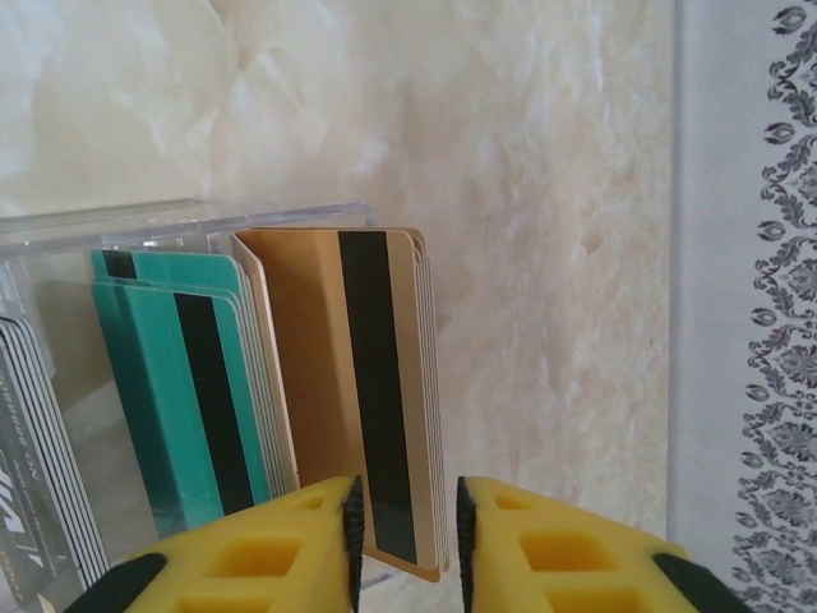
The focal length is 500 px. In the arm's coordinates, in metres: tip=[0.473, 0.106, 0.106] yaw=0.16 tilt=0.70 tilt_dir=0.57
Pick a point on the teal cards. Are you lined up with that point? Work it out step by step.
Teal cards: pixel (147, 382)
Where the gripper would land, going straight down: (318, 435)
Offset right in the image ≈ -0.032 m
Offset up in the image ≈ 0.013 m
Image right, in the arm's axes = (cos(yaw), sin(yaw)) = (cos(0.16), sin(0.16)) = (0.987, 0.159)
Image up, in the arm's axes = (-sin(yaw), cos(yaw)) = (-0.159, 0.987)
Move = offset right × image right + offset up × image up = -0.032 × (0.987, 0.159) + 0.013 × (-0.159, 0.987) = (-0.034, 0.008) m
Target = tip + move = (0.473, 0.106) + (-0.034, 0.008) = (0.439, 0.114) m
Length of the move = √((-0.034)² + 0.008²) = 0.035 m
Lined up (within 0.02 m)? 0.035 ≥ 0.02, so no
